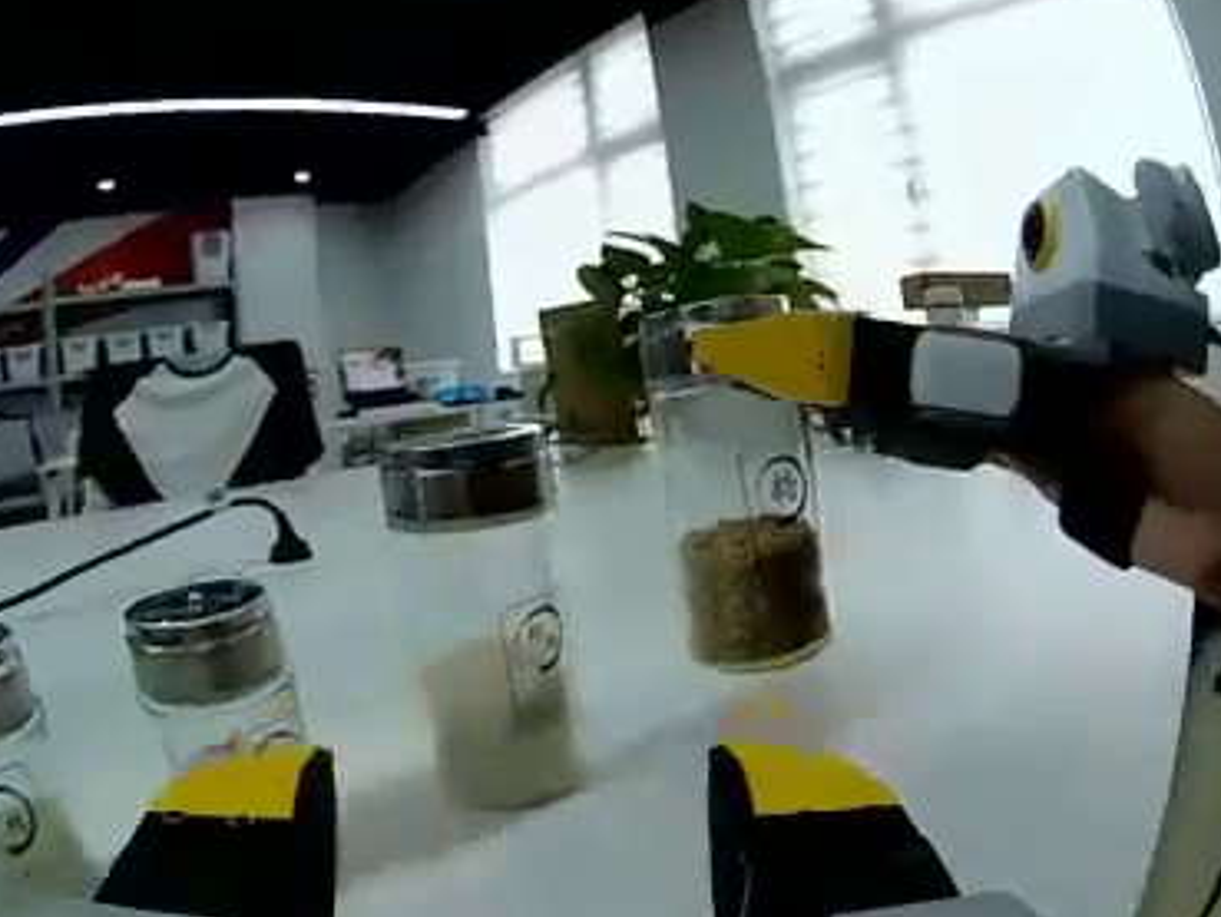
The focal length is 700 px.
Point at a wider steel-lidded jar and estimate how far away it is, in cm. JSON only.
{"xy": [729, 445], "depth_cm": 21.2}
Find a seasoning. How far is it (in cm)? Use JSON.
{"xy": [752, 571], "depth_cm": 21.1}
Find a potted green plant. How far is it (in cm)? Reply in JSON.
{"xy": [723, 253], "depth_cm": 97.2}
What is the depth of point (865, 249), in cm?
232.0
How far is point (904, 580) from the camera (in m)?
0.367
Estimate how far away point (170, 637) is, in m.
0.155
